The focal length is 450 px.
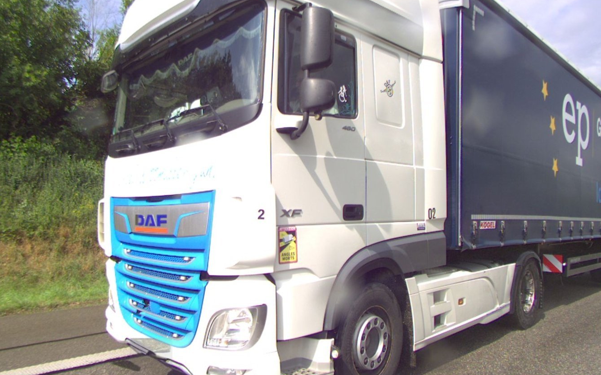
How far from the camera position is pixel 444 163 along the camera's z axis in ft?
15.2

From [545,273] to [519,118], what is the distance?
3318 millimetres

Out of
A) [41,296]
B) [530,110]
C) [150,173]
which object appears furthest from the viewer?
[41,296]

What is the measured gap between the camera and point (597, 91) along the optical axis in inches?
366

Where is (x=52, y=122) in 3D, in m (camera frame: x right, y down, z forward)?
(-9.44, -2.42, 16.19)

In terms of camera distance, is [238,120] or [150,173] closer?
[238,120]

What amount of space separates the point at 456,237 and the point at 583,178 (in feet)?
15.2

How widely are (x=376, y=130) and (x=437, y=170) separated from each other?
1028mm

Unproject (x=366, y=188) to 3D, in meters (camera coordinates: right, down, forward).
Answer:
(0.53, 0.01, 3.73)

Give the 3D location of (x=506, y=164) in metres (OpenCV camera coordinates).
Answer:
(2.43, -0.25, 5.72)

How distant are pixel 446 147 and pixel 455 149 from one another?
1.19ft

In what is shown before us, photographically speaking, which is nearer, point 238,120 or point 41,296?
point 238,120

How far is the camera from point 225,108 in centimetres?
348

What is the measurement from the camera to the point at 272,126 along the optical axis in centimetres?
305

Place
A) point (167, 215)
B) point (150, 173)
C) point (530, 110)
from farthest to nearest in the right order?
point (530, 110), point (150, 173), point (167, 215)

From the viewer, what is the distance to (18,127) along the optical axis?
572 inches

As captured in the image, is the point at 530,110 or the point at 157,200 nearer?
the point at 157,200

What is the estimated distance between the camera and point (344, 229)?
11.4 feet

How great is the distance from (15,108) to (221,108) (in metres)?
14.3

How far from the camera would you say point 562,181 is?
308 inches

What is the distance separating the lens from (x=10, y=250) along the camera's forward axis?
9364 millimetres

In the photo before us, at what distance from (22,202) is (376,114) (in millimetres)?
10094

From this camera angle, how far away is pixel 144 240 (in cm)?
426
